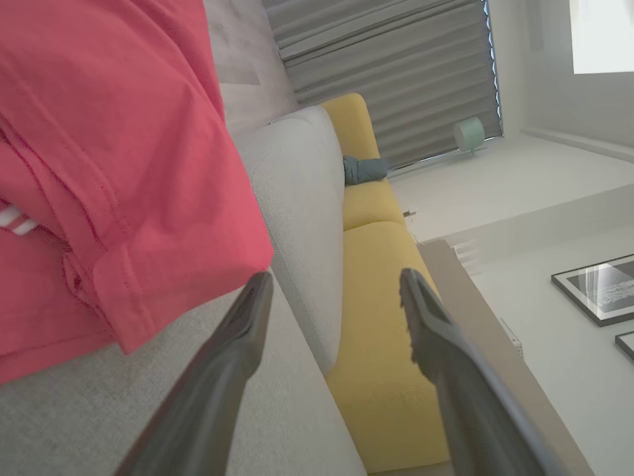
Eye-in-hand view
In terms of distance to the camera, which is greater: the point at (493, 108) or the point at (484, 164)? Answer in JSON. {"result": "point at (493, 108)"}
Roughly how much farther back than the point at (150, 449) is the point at (535, 324) in m? Answer in JSON. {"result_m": 1.43}
camera to the point at (267, 43) longer than camera to the point at (353, 82)? Answer in JSON. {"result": false}
Say how far the point at (493, 108) is from the point at (150, 449). (Unit: m) Answer in JSON. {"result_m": 4.22}
